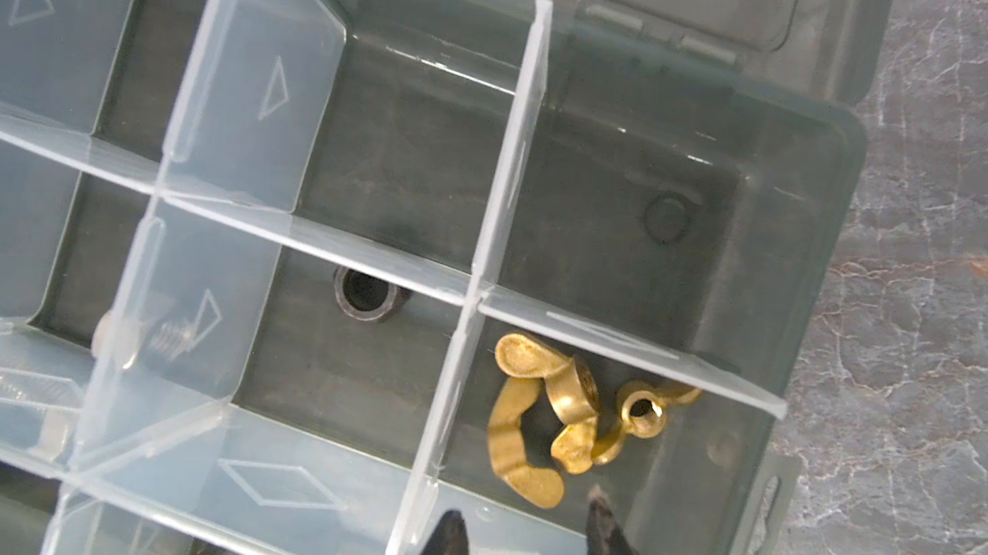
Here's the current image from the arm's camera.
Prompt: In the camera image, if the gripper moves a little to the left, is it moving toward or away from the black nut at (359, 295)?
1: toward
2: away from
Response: 1

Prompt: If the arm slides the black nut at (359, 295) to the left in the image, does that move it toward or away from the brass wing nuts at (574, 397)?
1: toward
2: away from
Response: 2

